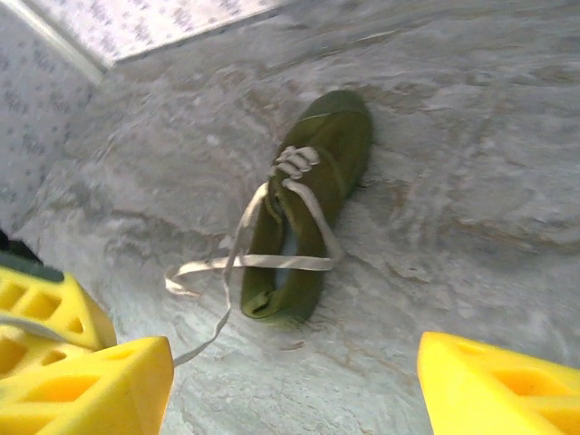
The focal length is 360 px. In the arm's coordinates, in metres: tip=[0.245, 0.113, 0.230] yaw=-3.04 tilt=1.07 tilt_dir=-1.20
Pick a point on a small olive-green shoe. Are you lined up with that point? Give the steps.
Small olive-green shoe: at (321, 160)
Going straight down, the gripper lands at: (426, 406)
Offset right in the image ≈ -0.044 m
Offset up in the image ≈ 0.206 m
Image right, in the arm's axes = (cos(yaw), sin(yaw)) = (cos(-3.04), sin(-3.04)) = (-0.995, -0.101)
Image up, in the arm's axes = (-sin(yaw), cos(yaw)) = (0.101, -0.995)
Move = offset right × image right + offset up × image up = -0.044 × (-0.995, -0.101) + 0.206 × (0.101, -0.995) = (0.065, -0.201) m
Goal = tip + move = (0.245, 0.113) + (0.065, -0.201) = (0.310, -0.088) m
Distance to move = √(0.065² + (-0.201)²) = 0.211 m
Lined up (within 0.02 m)? 0.211 ≥ 0.02, so no
